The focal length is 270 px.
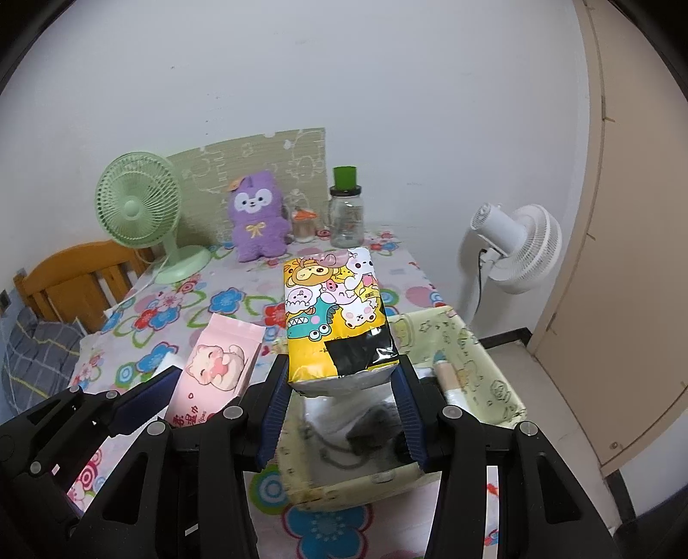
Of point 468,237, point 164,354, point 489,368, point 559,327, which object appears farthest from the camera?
point 559,327

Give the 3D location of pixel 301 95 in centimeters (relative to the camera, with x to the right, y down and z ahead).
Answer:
(-10.1, -49.5, 51.5)

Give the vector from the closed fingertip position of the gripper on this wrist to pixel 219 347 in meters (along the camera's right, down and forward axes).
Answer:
(-0.070, -0.007, 0.007)

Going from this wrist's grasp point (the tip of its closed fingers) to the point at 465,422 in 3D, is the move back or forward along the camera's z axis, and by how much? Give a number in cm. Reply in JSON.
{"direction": "back", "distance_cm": 5.9}

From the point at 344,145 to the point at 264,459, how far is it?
2.293ft

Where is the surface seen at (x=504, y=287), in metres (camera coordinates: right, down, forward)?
(0.481, -0.020, 0.679)

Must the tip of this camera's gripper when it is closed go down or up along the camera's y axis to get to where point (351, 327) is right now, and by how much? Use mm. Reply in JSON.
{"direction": "up", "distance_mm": 21}

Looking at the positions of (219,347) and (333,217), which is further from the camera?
(333,217)

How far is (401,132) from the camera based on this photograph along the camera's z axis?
603 millimetres

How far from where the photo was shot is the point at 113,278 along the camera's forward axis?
0.648 m

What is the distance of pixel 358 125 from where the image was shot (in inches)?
22.97

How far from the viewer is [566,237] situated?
2.761 feet

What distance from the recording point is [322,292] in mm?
134

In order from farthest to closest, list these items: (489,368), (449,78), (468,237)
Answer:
(468,237), (449,78), (489,368)

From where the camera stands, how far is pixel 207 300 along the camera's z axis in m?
0.481

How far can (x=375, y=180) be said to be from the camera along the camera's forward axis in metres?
0.678

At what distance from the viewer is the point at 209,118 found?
0.503m

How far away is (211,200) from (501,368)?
4.752ft

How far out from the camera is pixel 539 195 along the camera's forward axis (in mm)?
745

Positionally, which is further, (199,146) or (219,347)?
(199,146)

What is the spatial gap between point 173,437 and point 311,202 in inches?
27.31

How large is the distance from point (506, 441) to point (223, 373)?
133 millimetres

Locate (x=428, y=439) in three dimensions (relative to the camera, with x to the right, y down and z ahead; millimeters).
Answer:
(27, 45, 70)

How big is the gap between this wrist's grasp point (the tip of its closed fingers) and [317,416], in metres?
0.176

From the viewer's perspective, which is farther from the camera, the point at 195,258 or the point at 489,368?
the point at 195,258

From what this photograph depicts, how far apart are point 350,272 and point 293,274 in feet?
0.102

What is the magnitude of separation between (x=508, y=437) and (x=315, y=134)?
0.701 m
